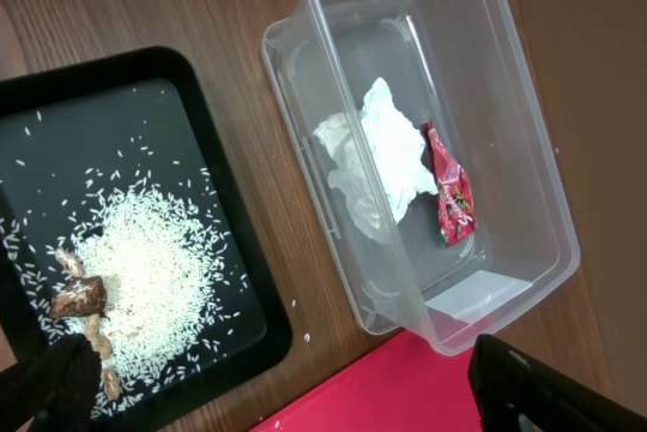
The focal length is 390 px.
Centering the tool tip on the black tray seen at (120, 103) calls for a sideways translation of 0.136 m to the left.
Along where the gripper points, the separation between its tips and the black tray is 0.258 m.
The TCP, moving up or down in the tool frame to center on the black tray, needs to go 0.015 m up.
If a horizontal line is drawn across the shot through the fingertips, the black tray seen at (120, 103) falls above it.
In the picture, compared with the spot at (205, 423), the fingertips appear higher.
